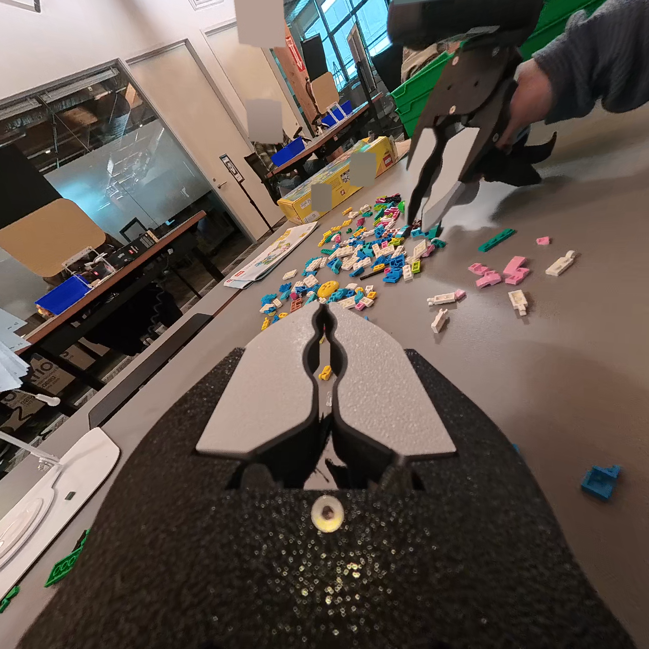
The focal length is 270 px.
Determine whether the point at (x=136, y=136) is positioned at a distance of less than 700 cm from the camera. Answer: Yes.
depth of the point at (x=244, y=238)
[centimetres] Answer: Maybe 433.8 cm.
What's the z-distance of the point at (x=48, y=206) from the camera? [centimetres] Answer: About 121.6 cm from the camera.
Who's farther from the camera here, the point at (x=65, y=525) or the point at (x=582, y=301)? Answer: The point at (x=65, y=525) is further away.
Need to know the nearer one: the point at (x=434, y=330) or the point at (x=292, y=316). Answer: The point at (x=292, y=316) sits closer.
dist the point at (x=244, y=238) to the point at (x=48, y=206)? [centimetres] Answer: ~323.4 cm
